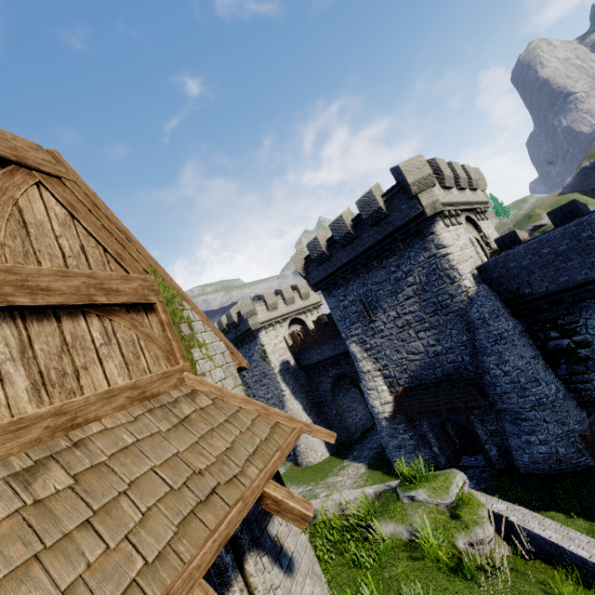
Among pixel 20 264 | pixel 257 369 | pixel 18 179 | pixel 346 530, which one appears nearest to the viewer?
pixel 20 264

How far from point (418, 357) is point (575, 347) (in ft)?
23.9

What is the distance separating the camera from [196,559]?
6.38 ft

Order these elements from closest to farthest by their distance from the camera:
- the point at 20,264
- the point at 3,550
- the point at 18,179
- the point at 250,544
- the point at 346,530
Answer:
1. the point at 3,550
2. the point at 20,264
3. the point at 18,179
4. the point at 250,544
5. the point at 346,530

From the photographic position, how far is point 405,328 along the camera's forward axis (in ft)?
61.2

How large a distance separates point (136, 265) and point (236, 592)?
3.75 m

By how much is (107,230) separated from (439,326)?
17238 millimetres

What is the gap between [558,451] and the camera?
44.4 feet

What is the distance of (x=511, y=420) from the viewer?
49.7 ft

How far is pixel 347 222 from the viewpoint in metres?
18.8

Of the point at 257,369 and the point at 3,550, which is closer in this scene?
the point at 3,550

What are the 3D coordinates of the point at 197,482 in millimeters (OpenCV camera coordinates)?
(-848, 1574, 2525)

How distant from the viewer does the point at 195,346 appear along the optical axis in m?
4.08

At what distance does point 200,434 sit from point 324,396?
29.0 metres

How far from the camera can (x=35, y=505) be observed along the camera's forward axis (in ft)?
6.03

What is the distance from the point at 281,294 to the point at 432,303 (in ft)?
61.6

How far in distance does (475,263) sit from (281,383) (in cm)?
2037

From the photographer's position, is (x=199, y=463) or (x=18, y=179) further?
(x=18, y=179)

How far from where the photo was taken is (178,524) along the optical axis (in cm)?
216

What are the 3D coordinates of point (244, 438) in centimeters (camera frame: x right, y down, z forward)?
(-59, 157, 331)

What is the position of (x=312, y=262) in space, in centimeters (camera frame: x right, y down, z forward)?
(115, -261, 2227)

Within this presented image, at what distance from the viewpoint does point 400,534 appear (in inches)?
309
